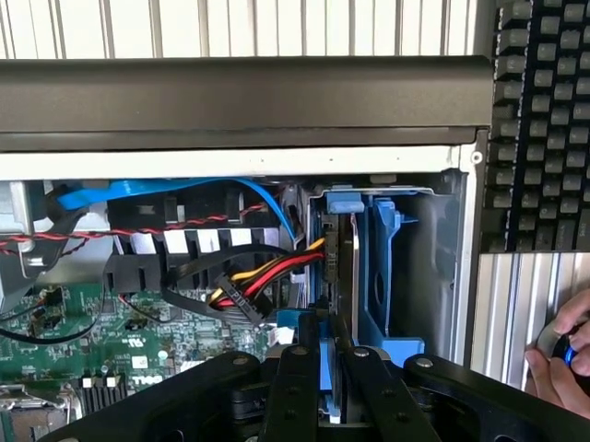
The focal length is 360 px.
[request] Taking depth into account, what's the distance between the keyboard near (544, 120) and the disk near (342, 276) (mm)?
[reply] 234
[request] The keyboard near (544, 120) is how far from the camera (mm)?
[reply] 287
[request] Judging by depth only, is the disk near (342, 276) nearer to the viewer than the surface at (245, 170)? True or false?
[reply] false
